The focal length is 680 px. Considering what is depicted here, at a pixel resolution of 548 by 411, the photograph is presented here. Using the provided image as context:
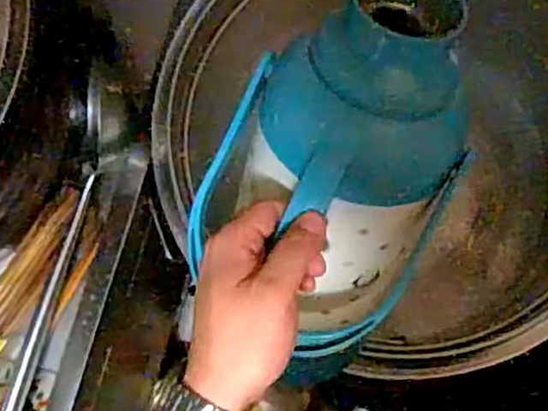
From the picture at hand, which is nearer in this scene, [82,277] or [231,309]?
[231,309]

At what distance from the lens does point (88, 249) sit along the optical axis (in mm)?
839

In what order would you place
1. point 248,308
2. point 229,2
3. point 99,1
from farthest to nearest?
point 99,1
point 229,2
point 248,308

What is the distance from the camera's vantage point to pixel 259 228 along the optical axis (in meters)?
0.443

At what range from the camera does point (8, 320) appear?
2.725 ft

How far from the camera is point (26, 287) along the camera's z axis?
0.831m

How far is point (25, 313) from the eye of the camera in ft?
2.740

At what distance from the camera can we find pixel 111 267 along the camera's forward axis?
84.6 cm

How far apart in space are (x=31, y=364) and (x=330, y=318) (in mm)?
410

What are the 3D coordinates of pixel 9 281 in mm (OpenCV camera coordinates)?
(-310, 89, 825)

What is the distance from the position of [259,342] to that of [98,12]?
25.86 inches

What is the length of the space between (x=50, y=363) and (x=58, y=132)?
280 mm

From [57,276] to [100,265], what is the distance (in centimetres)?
5.1

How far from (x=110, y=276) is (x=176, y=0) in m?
0.386

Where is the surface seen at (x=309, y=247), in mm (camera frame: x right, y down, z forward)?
(22, 26, 415)

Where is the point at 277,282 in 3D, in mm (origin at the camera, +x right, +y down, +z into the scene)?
(2, 44, 391)

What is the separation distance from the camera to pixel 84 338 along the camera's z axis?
0.832m

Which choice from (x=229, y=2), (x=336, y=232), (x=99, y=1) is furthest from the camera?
(x=99, y=1)

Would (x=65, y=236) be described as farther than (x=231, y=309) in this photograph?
Yes

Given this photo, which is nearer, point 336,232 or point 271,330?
point 271,330

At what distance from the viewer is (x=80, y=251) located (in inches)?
32.78

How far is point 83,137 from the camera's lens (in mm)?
880

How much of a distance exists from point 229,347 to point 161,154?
42.0 centimetres
